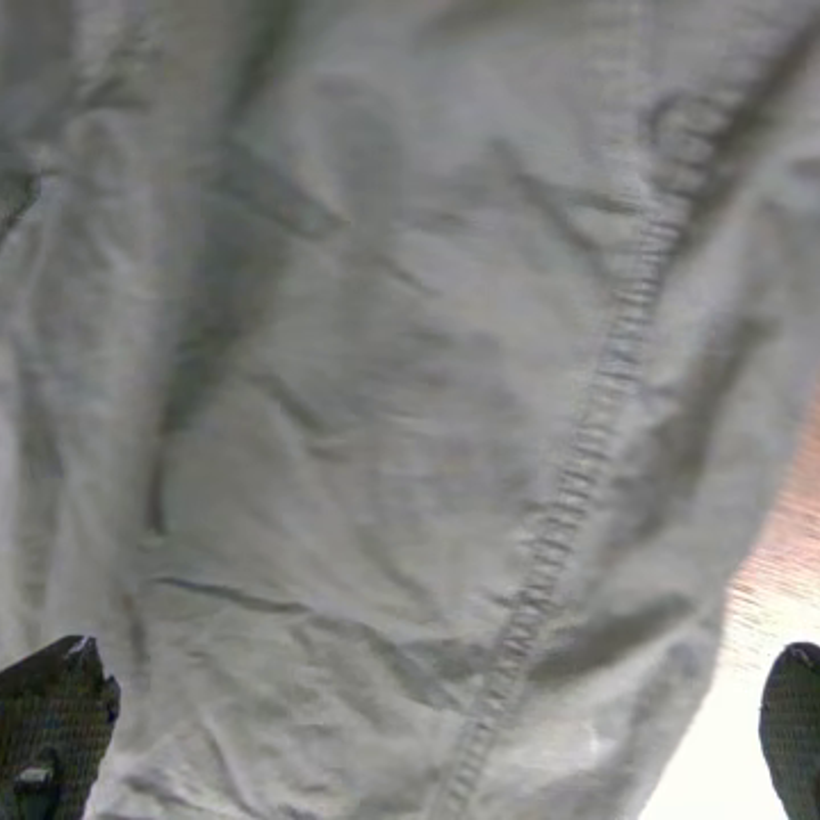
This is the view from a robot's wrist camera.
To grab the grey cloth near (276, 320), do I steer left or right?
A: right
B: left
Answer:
B
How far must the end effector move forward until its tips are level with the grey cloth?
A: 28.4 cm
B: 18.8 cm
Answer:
B
